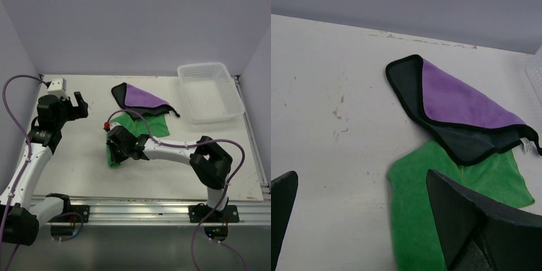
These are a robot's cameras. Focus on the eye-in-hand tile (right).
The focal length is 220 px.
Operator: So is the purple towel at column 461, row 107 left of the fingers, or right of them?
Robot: right
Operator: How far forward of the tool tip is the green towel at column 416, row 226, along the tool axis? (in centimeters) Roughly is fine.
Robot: 6 centimetres
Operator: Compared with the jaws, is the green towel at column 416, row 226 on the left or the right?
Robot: right
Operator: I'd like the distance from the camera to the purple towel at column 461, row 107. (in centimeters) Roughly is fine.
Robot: 47 centimetres
